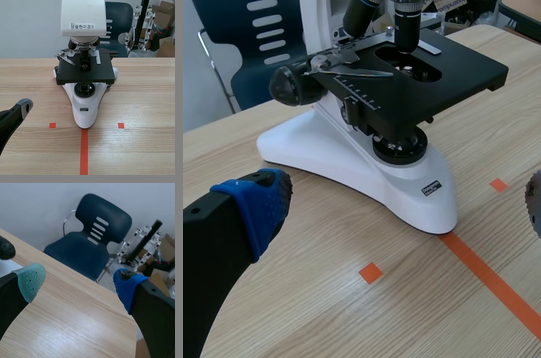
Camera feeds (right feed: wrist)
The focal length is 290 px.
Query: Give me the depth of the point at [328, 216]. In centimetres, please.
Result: The camera is 38.3 centimetres from the point at [328, 216].
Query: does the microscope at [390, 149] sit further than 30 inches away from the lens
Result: No
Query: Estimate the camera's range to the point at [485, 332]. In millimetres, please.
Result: Approximately 276 millimetres.
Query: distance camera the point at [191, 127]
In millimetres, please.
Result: 1187 millimetres or so.
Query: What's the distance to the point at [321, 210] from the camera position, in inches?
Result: It's 15.4 inches away.
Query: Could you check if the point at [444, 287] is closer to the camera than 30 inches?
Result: Yes
